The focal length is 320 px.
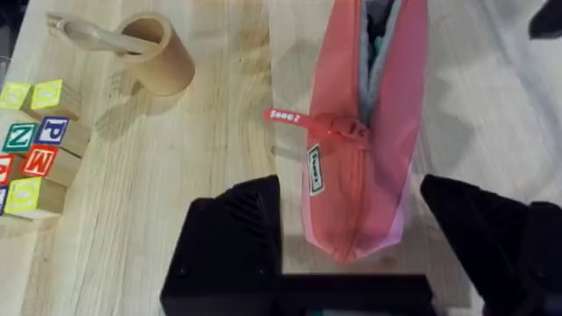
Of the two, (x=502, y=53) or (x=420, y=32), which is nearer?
(x=420, y=32)

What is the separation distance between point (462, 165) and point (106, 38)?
32.1cm

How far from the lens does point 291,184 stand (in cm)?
28.5

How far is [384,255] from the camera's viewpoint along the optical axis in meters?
0.255

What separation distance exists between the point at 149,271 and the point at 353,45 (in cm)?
24.3

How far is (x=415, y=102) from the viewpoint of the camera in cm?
23.4

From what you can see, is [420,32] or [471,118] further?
[471,118]

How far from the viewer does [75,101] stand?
338mm

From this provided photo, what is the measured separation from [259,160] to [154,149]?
10.6 centimetres

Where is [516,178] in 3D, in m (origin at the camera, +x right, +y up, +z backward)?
(0.196, -0.014, -0.263)

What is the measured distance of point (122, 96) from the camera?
0.345 m

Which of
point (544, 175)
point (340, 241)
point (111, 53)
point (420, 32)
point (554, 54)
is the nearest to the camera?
point (340, 241)

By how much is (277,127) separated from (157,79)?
12.6 cm

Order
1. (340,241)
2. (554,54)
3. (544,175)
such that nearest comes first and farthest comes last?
(340,241) → (544,175) → (554,54)

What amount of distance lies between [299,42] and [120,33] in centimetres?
17.5

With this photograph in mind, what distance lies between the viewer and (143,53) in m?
0.297

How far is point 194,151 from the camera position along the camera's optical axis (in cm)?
30.9

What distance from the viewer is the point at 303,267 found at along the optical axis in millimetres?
259

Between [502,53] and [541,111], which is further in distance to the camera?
[502,53]

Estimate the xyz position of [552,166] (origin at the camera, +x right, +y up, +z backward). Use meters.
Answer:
(0.226, -0.004, -0.263)

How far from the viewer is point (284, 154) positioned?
0.297m

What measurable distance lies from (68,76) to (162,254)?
24.1 cm

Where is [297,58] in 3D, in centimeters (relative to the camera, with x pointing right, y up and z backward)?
(2.0, 10.7, -33.3)
